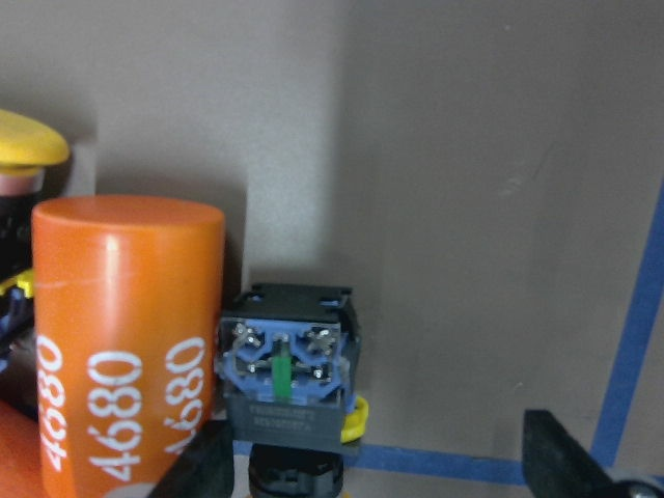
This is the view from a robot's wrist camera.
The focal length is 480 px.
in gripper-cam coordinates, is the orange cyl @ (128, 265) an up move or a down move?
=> Up.
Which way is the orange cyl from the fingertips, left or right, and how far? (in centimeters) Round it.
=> 6 cm left.
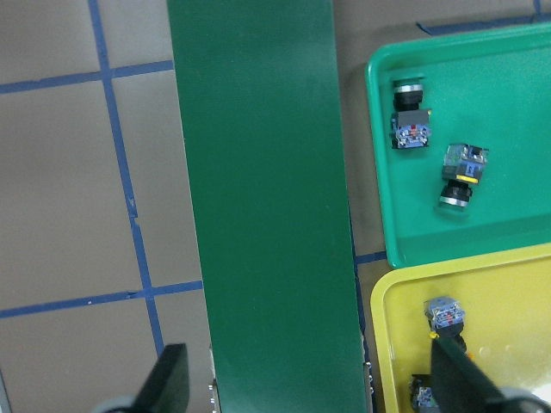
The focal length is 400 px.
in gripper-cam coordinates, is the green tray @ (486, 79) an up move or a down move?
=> Up.
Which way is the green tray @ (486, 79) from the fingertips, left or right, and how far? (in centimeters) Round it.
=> 22 cm right.
